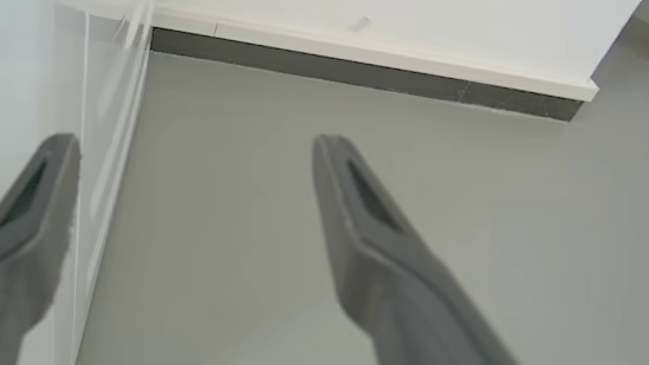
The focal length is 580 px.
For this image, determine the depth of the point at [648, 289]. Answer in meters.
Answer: 0.802 m from the camera.
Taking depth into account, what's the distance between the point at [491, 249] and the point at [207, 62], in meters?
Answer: Looks like 0.482 m.
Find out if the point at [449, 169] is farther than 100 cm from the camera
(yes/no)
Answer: no
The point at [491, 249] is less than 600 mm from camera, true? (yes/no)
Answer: no
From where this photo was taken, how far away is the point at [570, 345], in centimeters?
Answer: I'd say 70.4 cm.
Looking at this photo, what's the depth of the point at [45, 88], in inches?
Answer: Roughly 8.2 in.
